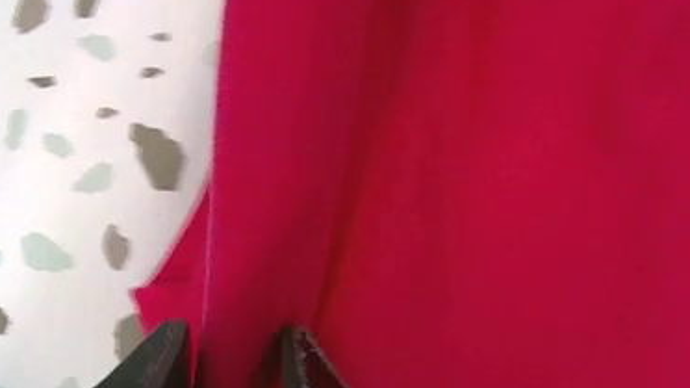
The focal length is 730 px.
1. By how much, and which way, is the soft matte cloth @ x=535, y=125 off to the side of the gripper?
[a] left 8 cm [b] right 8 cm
b
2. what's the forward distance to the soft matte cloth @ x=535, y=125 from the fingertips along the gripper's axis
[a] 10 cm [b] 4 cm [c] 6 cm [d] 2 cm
c
